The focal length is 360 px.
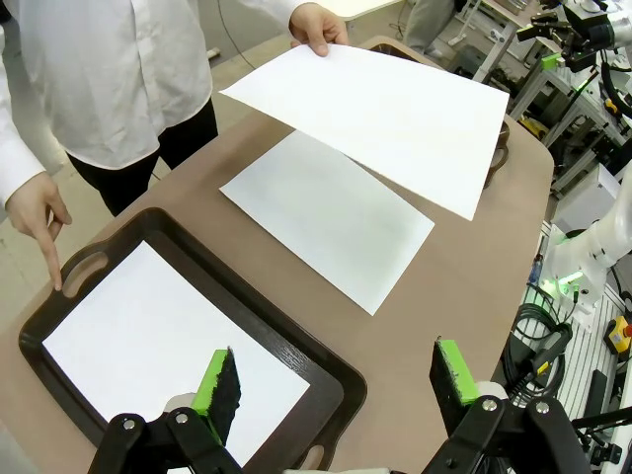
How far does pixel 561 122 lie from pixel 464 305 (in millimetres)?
1824

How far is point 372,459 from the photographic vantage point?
40.9 cm

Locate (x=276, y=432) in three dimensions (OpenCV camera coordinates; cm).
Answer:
(-5.4, 22.1, 39.7)

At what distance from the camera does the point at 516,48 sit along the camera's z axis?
9.478ft

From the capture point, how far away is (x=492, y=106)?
334mm

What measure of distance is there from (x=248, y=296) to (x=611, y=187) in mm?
2224

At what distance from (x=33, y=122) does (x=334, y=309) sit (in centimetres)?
203.6

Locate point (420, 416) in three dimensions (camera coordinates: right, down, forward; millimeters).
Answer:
(140, 229, 447)

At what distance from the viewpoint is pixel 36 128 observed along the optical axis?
1.42 m

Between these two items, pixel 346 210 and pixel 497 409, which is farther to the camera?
pixel 346 210

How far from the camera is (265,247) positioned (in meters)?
0.50

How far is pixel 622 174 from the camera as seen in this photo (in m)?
1.63

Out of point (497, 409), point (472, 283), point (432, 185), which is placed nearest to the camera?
point (497, 409)

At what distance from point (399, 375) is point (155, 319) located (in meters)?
0.34

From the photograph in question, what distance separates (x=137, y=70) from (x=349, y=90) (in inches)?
12.74

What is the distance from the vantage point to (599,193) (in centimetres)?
161.5

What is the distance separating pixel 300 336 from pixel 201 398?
34.8 cm

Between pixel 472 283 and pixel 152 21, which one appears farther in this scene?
pixel 472 283

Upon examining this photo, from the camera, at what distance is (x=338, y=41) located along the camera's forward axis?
0.42 m

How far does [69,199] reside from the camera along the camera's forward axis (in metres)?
1.34

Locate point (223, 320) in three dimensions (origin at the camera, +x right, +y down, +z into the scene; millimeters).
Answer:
(-124, 88, 443)

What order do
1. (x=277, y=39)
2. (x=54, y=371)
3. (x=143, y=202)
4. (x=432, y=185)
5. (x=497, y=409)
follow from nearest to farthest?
(x=497, y=409) < (x=432, y=185) < (x=54, y=371) < (x=143, y=202) < (x=277, y=39)

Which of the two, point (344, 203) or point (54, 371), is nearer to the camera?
point (54, 371)
